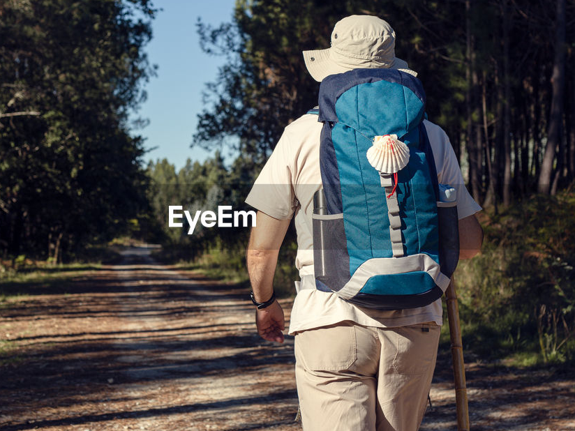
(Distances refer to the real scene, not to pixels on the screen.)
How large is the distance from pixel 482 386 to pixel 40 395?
4002mm

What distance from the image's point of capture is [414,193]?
2.44 meters

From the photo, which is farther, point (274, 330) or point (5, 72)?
point (5, 72)

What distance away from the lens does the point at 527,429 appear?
18.4ft

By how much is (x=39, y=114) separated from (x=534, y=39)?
43.7ft

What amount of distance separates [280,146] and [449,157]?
59 cm

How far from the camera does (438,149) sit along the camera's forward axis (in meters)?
2.63

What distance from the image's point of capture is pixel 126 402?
6514mm

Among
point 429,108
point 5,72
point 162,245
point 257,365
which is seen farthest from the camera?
point 162,245

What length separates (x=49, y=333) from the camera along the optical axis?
1049 cm

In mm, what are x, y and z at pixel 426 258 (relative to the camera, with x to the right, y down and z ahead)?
(447, 139, 2451)

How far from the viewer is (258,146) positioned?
27.2 meters

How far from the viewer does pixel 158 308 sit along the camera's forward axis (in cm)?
1385

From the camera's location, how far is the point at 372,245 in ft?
7.93

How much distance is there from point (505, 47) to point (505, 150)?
2698 millimetres

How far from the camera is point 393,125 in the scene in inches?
96.9

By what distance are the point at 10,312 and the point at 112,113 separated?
53.6ft

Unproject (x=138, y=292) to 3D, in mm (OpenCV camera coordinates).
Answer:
(-3424, 1773, 17392)

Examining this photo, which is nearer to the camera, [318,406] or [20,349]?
[318,406]

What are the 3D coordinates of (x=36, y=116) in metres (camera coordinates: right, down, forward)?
(-7.25, -2.87, 21.85)

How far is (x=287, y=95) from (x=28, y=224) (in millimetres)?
15087

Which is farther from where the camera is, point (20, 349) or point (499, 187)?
point (499, 187)

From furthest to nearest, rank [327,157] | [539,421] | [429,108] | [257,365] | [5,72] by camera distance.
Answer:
[429,108], [5,72], [257,365], [539,421], [327,157]
